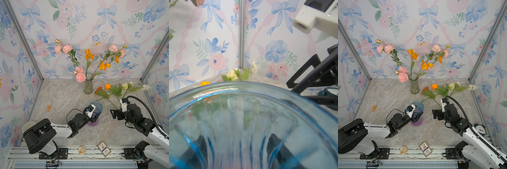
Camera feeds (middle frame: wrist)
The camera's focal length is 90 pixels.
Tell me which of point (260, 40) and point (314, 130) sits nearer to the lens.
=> point (314, 130)
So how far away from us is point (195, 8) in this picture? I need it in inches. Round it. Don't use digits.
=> seventeen inches
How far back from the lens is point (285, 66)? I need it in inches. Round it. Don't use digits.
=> twenty-five inches
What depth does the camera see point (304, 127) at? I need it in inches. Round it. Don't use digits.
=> three inches
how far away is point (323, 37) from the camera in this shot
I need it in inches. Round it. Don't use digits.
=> twenty inches
